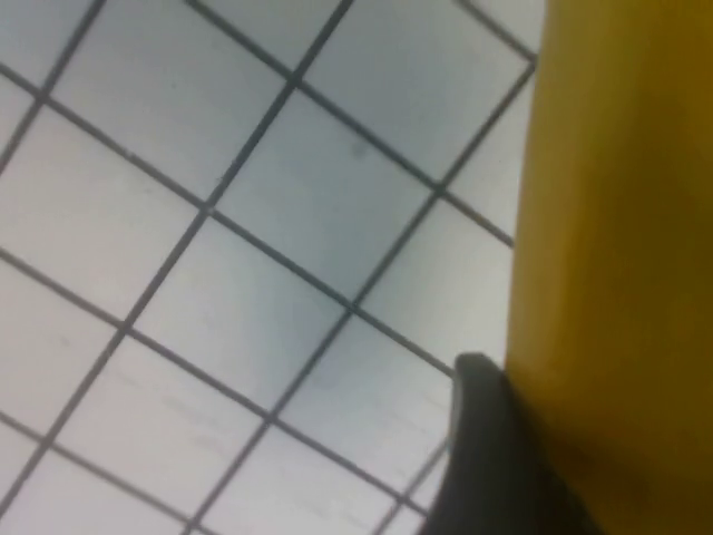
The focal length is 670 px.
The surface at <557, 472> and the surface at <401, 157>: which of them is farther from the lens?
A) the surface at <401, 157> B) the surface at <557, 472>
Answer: A) the surface at <401, 157>
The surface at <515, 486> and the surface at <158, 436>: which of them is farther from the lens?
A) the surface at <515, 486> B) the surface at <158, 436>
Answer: B) the surface at <158, 436>
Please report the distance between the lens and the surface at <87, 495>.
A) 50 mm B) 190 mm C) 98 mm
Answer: B) 190 mm
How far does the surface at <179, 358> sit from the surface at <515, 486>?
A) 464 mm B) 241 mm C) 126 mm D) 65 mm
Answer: C) 126 mm
